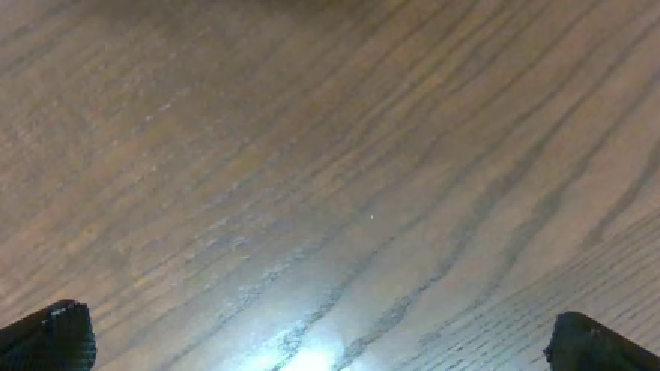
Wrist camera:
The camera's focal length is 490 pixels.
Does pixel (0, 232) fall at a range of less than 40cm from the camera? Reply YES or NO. YES.
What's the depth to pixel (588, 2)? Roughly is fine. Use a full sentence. The distance from the camera to pixel (588, 2) comes out to 19cm.
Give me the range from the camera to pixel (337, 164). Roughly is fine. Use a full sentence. In camera coordinates, pixel (337, 164) has a depth of 20cm.
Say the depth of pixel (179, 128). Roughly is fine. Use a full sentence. The range from the camera to pixel (179, 128) is 20cm.
